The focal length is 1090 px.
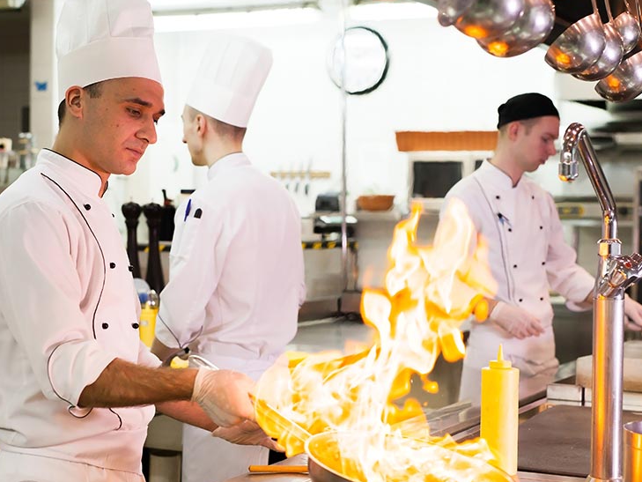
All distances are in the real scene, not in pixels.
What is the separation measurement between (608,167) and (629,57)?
4053mm

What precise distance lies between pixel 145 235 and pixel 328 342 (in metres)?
1.96

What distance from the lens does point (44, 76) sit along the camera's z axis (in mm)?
8347

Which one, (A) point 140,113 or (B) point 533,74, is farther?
(B) point 533,74

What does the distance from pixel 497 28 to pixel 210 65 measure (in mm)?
2102

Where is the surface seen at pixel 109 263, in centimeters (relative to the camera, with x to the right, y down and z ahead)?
(-39, 4, 203)

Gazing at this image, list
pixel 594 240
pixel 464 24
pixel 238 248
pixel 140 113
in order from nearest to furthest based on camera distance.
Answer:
pixel 464 24
pixel 140 113
pixel 238 248
pixel 594 240

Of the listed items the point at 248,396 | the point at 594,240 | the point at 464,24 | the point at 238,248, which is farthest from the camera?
the point at 594,240

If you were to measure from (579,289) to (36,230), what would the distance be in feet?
9.33

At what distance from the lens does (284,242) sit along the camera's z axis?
3.35m

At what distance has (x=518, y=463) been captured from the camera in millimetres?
1980

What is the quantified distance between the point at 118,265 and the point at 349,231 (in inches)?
186

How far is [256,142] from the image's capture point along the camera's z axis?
7645 millimetres

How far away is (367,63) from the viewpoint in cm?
691

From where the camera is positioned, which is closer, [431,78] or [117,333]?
[117,333]

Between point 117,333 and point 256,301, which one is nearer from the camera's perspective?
point 117,333

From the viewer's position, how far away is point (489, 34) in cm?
141

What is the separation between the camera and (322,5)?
298 inches

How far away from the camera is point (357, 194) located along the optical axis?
6821mm

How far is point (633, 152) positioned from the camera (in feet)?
20.0

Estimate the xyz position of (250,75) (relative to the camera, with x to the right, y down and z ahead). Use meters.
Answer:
(-0.22, -0.52, 3.40)

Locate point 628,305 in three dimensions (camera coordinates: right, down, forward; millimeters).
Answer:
(1067, 223, 3833)

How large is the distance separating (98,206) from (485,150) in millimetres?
4691
